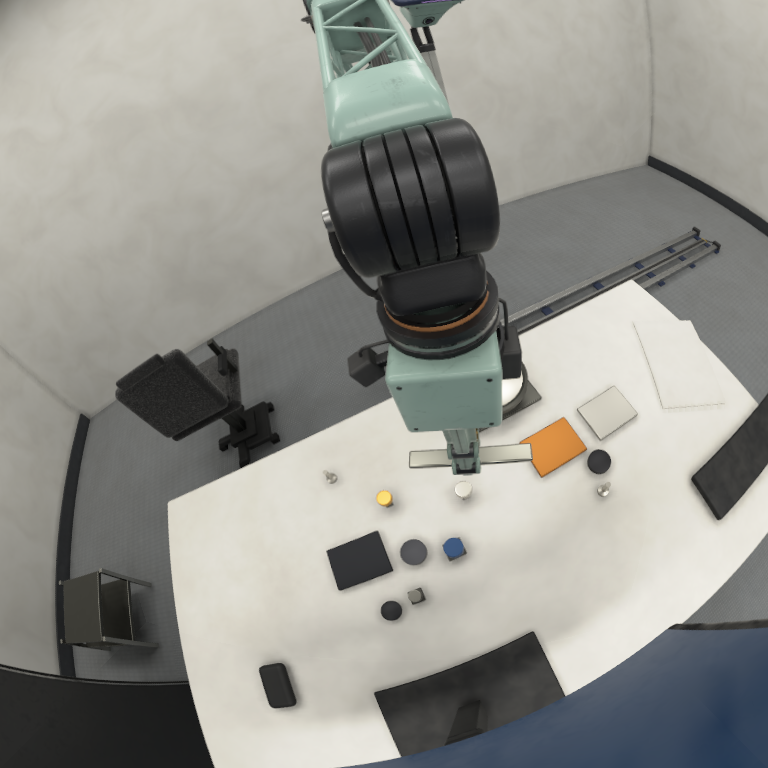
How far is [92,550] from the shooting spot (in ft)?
5.84

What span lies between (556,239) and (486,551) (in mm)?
2429

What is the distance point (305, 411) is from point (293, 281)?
1.24 meters

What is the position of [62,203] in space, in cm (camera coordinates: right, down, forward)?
(-219.7, -123.4, 145.1)

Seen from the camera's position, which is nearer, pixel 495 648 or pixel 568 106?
pixel 495 648

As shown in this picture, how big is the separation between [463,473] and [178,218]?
8.215ft

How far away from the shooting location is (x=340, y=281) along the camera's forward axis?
8.669 feet

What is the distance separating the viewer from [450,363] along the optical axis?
23.1 centimetres

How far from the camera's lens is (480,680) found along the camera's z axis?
47.9 cm

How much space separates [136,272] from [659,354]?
3010mm

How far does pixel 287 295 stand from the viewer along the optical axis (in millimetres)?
2745

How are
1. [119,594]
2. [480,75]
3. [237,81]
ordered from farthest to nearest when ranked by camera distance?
[480,75], [237,81], [119,594]

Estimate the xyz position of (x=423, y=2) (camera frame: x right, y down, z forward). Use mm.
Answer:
(102, -988, 518)

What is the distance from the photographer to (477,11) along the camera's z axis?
1413 millimetres

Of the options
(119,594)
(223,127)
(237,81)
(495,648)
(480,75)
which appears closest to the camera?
(495,648)

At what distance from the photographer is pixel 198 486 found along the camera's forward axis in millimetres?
1868

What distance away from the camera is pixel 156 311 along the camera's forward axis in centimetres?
236.5

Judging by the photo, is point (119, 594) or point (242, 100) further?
point (242, 100)

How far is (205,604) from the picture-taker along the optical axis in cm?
70.8

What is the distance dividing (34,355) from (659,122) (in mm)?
6677

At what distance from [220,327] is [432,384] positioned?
2888 millimetres

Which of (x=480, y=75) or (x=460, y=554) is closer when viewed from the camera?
(x=460, y=554)

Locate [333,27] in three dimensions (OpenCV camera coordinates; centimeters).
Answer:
(-4.4, -30.8, 18.9)
